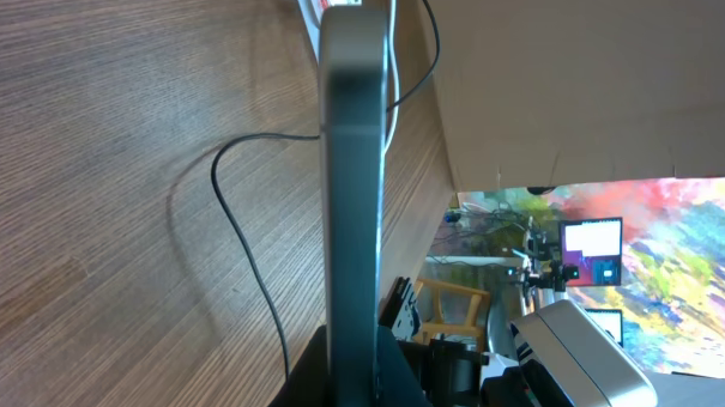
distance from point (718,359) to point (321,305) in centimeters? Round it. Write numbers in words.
Three hundred seventeen centimetres
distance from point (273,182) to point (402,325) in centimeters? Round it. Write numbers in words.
Thirty-four centimetres
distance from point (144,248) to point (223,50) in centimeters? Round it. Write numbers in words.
Nineteen centimetres
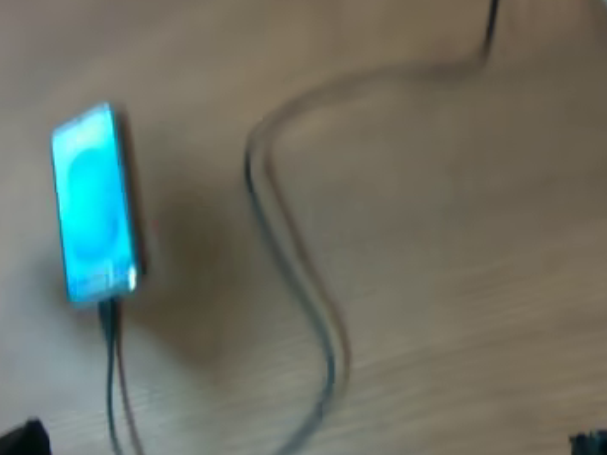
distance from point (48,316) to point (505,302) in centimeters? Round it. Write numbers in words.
Thirty-four centimetres
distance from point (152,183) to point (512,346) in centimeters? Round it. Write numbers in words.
Twenty-seven centimetres
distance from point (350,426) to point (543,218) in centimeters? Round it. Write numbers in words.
Sixteen centimetres
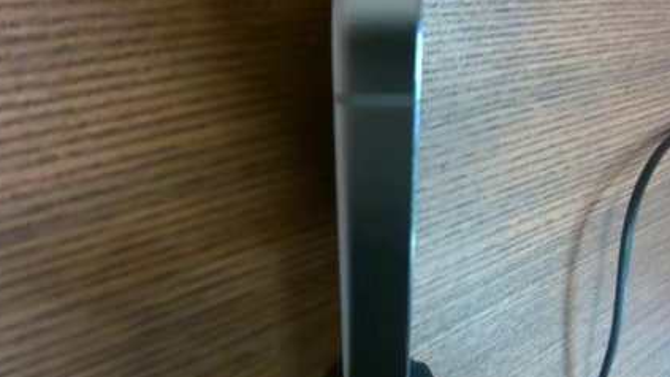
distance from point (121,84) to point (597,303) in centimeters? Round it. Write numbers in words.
Twenty-one centimetres
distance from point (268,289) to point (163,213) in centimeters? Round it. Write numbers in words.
Three centimetres
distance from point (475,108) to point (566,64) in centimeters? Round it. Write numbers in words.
Four centimetres
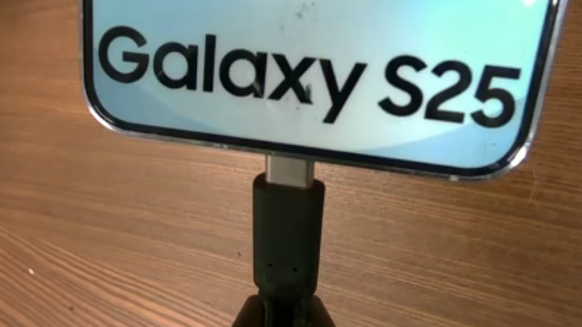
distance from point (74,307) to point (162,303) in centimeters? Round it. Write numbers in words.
Eleven centimetres
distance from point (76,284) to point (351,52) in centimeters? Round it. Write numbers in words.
Forty-two centimetres
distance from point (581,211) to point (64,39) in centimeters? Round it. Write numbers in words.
Forty-six centimetres
